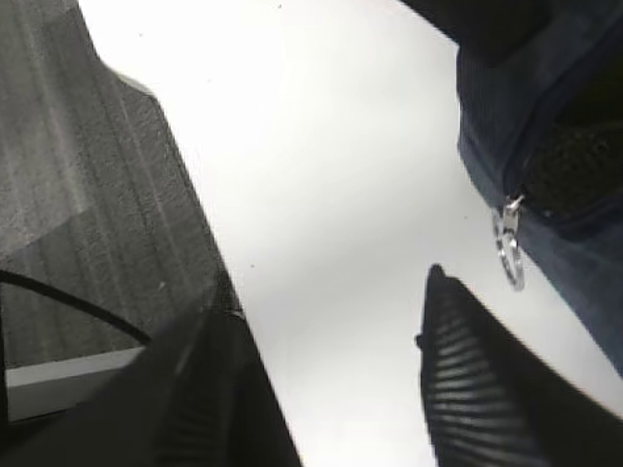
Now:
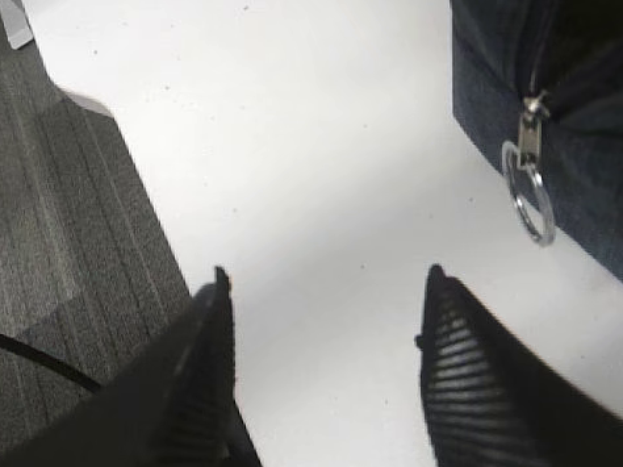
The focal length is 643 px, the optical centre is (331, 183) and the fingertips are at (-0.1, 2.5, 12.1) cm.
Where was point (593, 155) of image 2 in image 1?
[554, 239]
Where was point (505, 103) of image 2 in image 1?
[494, 189]
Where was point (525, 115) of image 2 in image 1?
[507, 207]
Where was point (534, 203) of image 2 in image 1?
[511, 256]
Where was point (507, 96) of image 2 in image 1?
[496, 187]
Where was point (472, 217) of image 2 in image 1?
[464, 235]
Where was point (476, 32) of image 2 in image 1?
[477, 141]
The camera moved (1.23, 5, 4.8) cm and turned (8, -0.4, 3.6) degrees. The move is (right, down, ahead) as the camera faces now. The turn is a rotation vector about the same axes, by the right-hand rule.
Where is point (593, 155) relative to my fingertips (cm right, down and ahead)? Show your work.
Same point in image 1: (554, 239)
Lens distortion: small
With the camera's turn undone = (554, 239) rotated by (-8, 0.4, -3.6) degrees = (570, 317)
Disparity in y = 317 - 155 = 162 px
Pixels from centre = 317 - 183 = 134 px
Depth = (focal length * move down - pixels from centre * move ahead) / disparity = (643 * 5 - 134 * 4.8) / 162 = (3215 - 643.2) / 162 = 2571.8 / 162 = 15.9 cm
Right of the camera = (x - centre x) * depth / focal length = (593 - 331) * 15.9 / 643 = 6.5 cm
Down from the camera = (y - centre y) * depth / focal length = (155 - 183) * 15.9 / 643 = -0.7 cm
From the fingertips = (right, down, depth) - fingertips = (6.5, -0.7, 15.9) - (-0.1, 2.5, 12.1) = (6.6, -3.2, 3.8) cm
Between the fingers? no
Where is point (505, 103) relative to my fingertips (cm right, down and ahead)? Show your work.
Same point in image 1: (494, 189)
Lens distortion: small
With the camera's turn undone = (494, 189) rotated by (-8, 0.4, -3.6) degrees = (503, 269)
Disparity in y = 269 - 103 = 166 px
Pixels from centre = 269 - 183 = 86 px
Depth = (focal length * move down - pixels from centre * move ahead) / disparity = (643 * 5 - 86 * 4.8) / 166 = (3215 - 412.8) / 166 = 2802.2 / 166 = 16.9 cm
Right of the camera = (x - centre x) * depth / focal length = (505 - 331) * 16.9 / 643 = 4.6 cm
Down from the camera = (y - centre y) * depth / focal length = (103 - 183) * 16.9 / 643 = -2.1 cm
From the fingertips = (right, down, depth) - fingertips = (4.6, -2.1, 16.9) - (-0.1, 2.5, 12.1) = (4.7, -4.6, 4.8) cm
Between the fingers? no
